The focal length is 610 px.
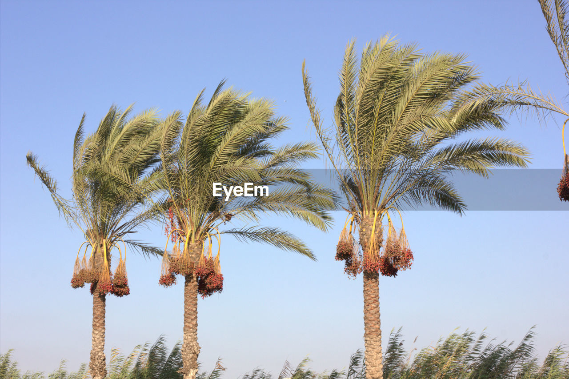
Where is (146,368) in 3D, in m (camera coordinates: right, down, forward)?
(-4.79, 6.21, 21.25)

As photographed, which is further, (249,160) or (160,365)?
(160,365)

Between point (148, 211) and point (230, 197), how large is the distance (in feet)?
12.6

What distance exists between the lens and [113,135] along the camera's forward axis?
21.2m

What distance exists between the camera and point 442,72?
48.2ft

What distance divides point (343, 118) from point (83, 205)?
9979 millimetres

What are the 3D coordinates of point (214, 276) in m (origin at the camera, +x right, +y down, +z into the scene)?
(-1.92, 2.39, 16.89)

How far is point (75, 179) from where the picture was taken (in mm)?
20516

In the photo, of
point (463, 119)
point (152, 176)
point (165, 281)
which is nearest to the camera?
point (463, 119)

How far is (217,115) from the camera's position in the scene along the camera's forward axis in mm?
17562

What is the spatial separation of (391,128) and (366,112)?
821 millimetres

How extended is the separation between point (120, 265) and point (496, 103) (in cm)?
1283

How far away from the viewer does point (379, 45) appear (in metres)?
15.1

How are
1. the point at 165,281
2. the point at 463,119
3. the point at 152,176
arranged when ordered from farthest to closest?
the point at 152,176, the point at 165,281, the point at 463,119

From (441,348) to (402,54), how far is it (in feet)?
30.5

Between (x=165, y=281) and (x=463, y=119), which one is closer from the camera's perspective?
(x=463, y=119)

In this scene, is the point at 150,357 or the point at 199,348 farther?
the point at 150,357

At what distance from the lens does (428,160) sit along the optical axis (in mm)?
15492

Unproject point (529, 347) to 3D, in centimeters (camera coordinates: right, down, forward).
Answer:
(768, 497, 1923)

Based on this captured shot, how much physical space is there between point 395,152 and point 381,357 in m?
5.01

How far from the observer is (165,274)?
55.4 ft

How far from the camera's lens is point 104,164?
61.4ft

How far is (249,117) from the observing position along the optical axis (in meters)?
17.6
